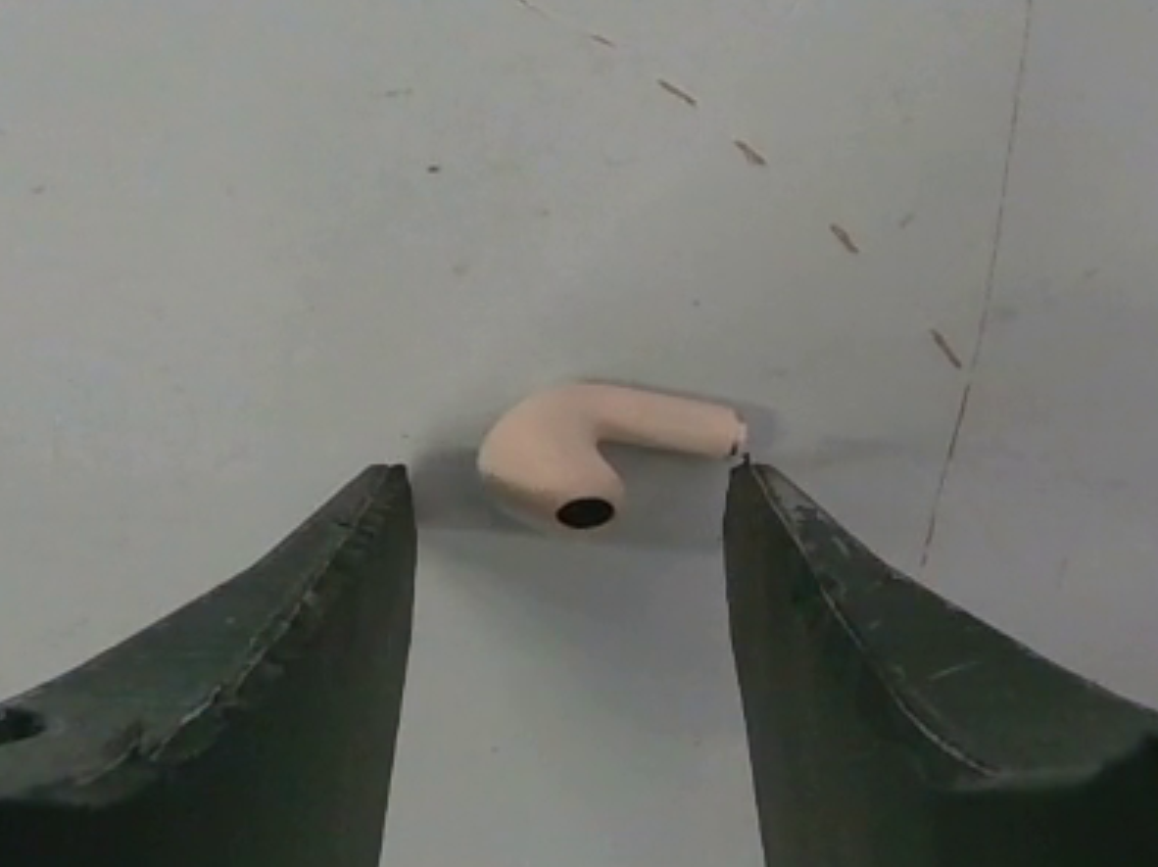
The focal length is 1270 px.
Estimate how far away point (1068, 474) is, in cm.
16.0
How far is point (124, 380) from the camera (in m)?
0.146
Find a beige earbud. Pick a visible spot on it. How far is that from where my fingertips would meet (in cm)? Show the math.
Where the fingertips would meet: at (567, 489), depth ≈ 14.9 cm
Beige earbud: at (548, 471), depth ≈ 15.0 cm
Ahead = object depth - fingertip depth = 15.0 - 14.9 = 0.1 cm
Right of the fingertips ≈ -0.2 cm
Down from the fingertips ≈ -0.2 cm
Straight-line distance = sqrt(ahead^2 + right^2 + down^2) = sqrt(0.1^2 + (-0.2)^2 + (-0.2)^2) = 0.3 cm
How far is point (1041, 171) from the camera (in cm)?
15.0
